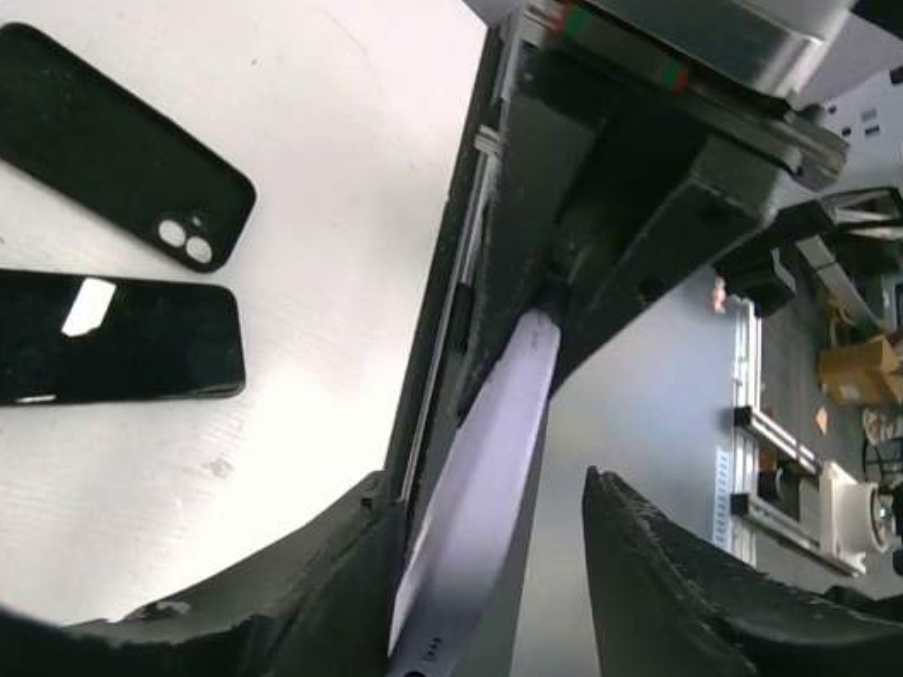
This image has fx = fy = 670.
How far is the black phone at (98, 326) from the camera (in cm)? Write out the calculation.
Real size ~ 7.0 cm
Edges: (98, 278), (98, 401)
Apparent size = 401 - 278 = 123 px
Depth = focal length * real size / apparent size = 670 * 7.0 / 123 = 38.1 cm
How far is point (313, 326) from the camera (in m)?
0.473
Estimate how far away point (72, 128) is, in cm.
37.6
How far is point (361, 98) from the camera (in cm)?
54.6
